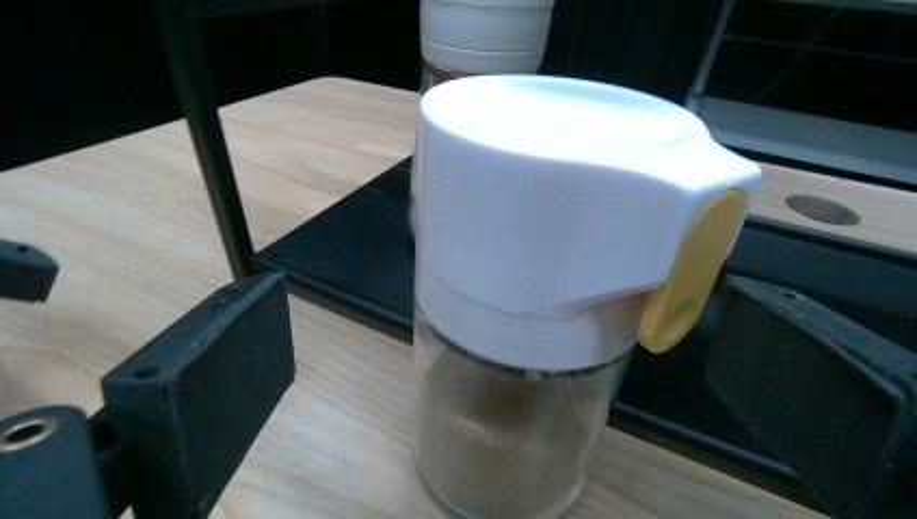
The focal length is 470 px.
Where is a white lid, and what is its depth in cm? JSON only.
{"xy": [572, 169], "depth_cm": 7.5}
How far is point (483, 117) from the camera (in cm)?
8.9
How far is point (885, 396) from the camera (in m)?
0.060
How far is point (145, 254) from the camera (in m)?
0.268
